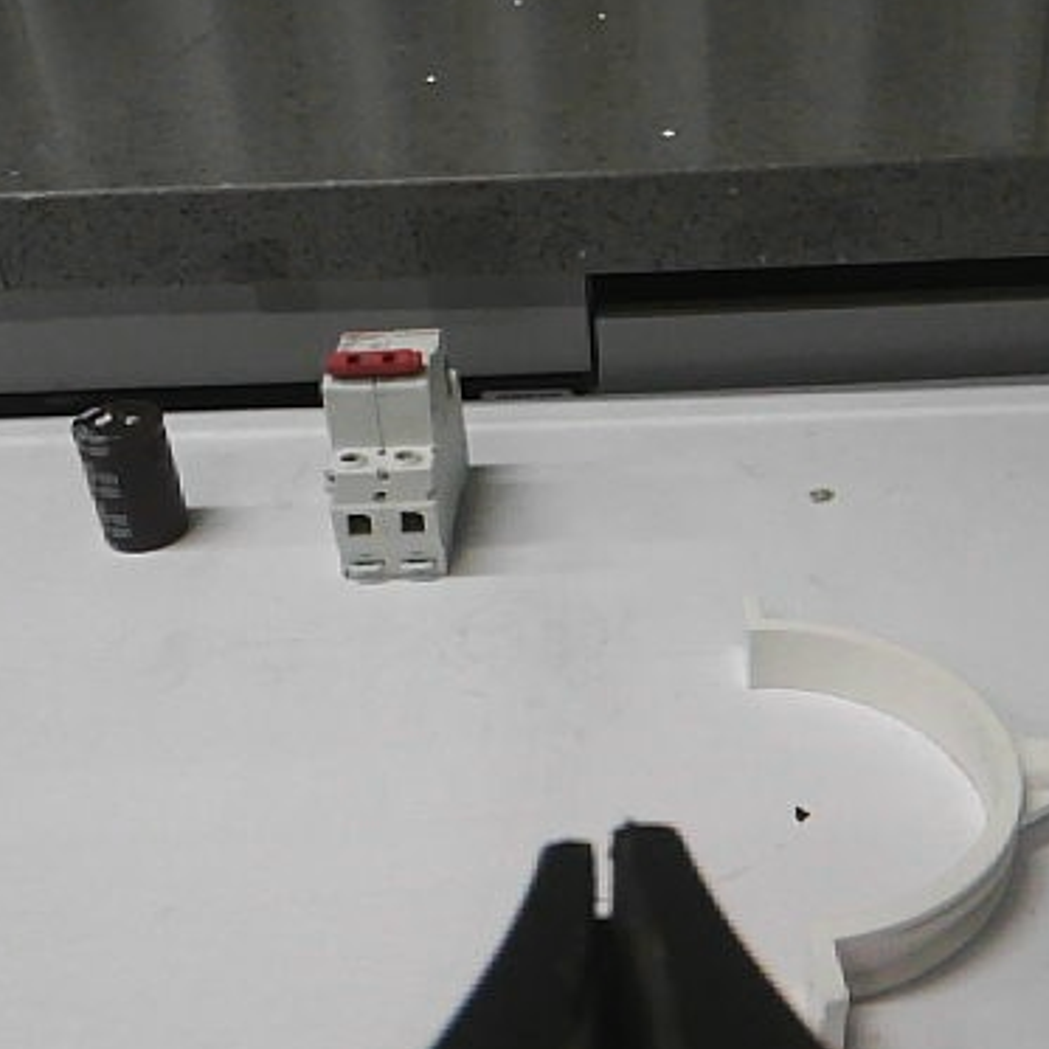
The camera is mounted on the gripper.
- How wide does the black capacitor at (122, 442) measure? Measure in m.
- 0.028m
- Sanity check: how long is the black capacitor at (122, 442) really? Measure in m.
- 0.052m
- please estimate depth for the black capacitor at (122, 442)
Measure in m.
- 0.468m
